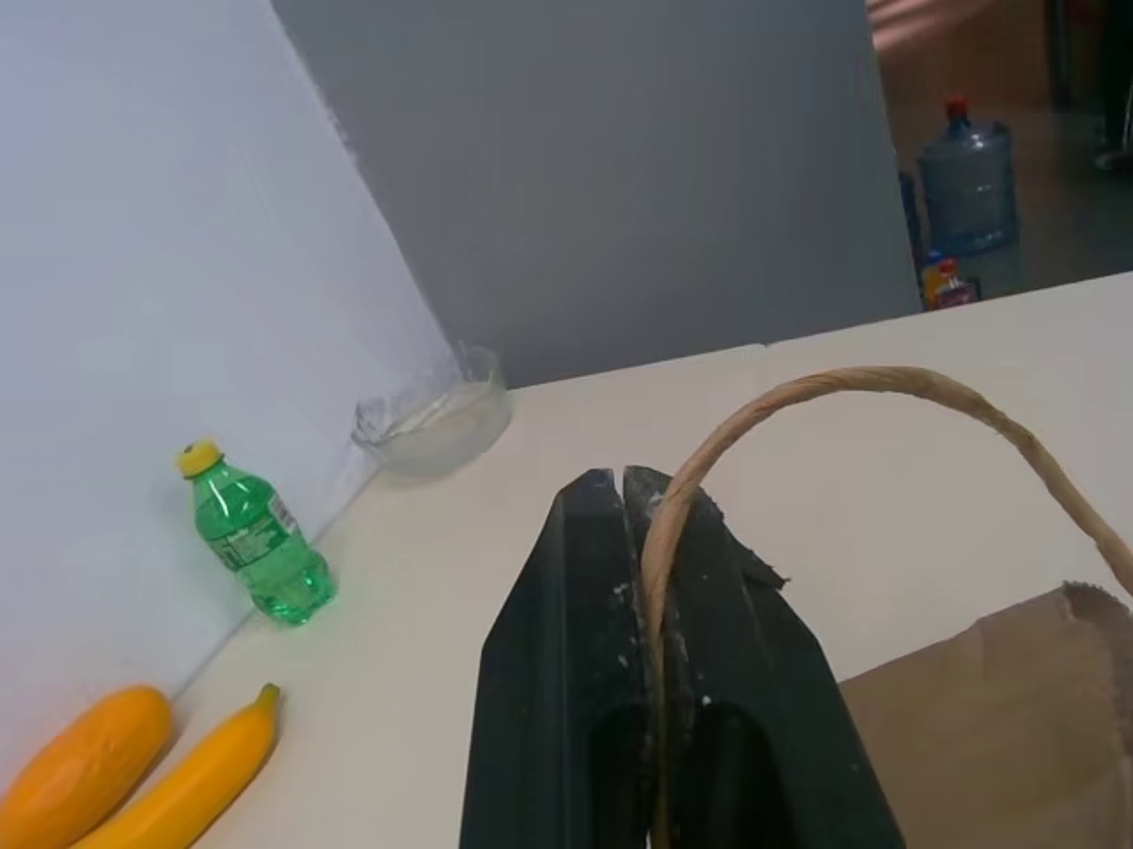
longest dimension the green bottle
A ruler laid along the green bottle would read about 16.3 cm.
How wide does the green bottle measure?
The green bottle measures 5.8 cm across.
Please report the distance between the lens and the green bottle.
The distance from the camera to the green bottle comes out to 51.1 cm.
